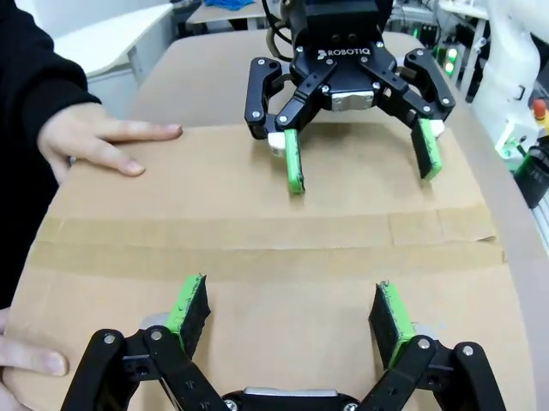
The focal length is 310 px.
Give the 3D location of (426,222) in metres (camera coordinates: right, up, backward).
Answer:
(0.096, -0.008, -0.181)

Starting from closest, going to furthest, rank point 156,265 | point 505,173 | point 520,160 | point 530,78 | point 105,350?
point 105,350 < point 156,265 < point 505,173 < point 530,78 < point 520,160

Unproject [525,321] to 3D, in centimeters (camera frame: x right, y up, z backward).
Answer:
(24.8, -11.1, -22.3)

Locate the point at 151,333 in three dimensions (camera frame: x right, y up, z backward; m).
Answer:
(-0.044, -0.044, -0.099)

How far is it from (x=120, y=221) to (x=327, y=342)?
161mm

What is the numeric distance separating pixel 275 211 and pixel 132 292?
4.07 inches

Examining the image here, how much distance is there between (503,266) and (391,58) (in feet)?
0.540

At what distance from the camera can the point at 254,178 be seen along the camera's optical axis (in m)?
0.219

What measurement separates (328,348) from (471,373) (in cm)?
7.8

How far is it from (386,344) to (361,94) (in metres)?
0.162

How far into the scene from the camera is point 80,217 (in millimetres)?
209

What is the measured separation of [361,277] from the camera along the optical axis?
0.537ft

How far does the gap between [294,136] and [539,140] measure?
716mm

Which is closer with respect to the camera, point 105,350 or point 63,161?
point 105,350

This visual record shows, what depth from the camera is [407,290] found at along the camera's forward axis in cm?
15.4

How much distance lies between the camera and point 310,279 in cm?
16.7

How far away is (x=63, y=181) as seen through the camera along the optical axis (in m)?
0.237

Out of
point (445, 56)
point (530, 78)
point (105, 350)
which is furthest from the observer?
point (445, 56)

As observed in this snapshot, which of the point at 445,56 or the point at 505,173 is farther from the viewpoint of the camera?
the point at 445,56

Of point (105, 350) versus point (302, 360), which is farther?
point (302, 360)

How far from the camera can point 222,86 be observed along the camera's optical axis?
50.3 centimetres

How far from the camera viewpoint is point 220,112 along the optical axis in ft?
1.488

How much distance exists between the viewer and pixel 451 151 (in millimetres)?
226
